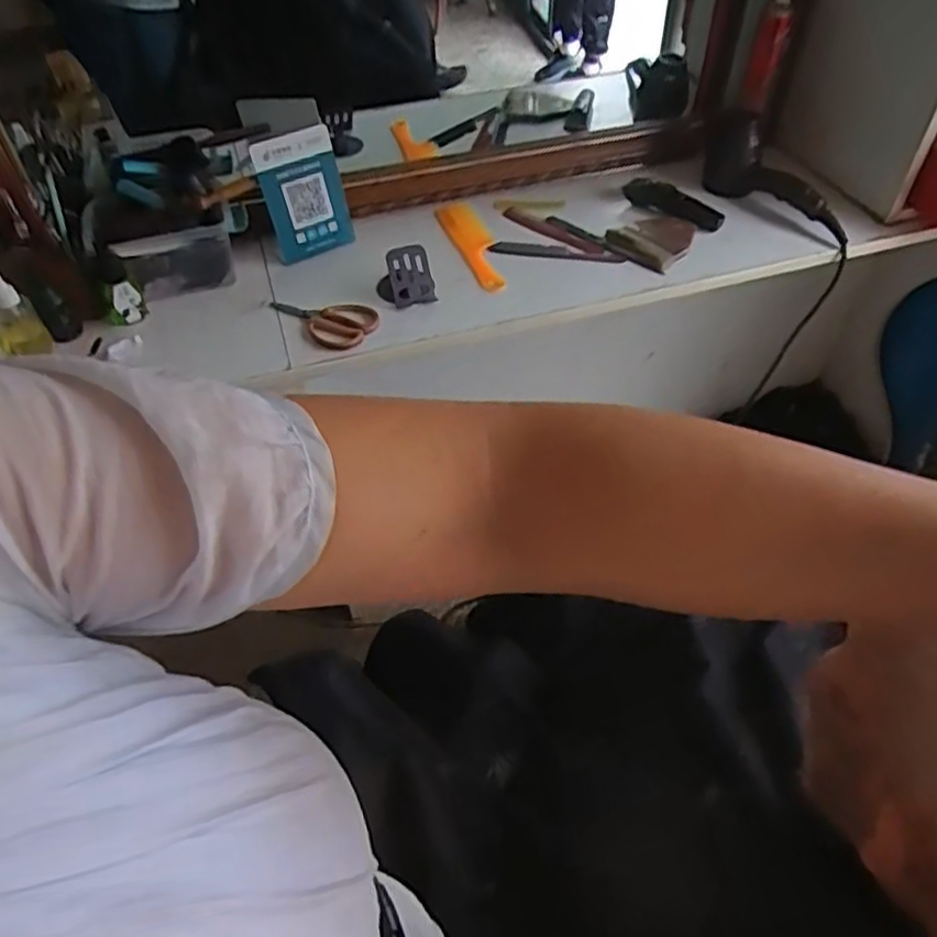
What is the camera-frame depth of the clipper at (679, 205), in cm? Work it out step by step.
Opposite edges: (623, 185), (724, 221)
True size across the view ≈ 17.5 cm
Apparent size = √((724 − 623)² + (221 − 185)²) = 107 px
Focal length ≈ 720 px
Depth = focal length × true size / apparent size = 720 × 17.5 / 107 = 117.8 cm
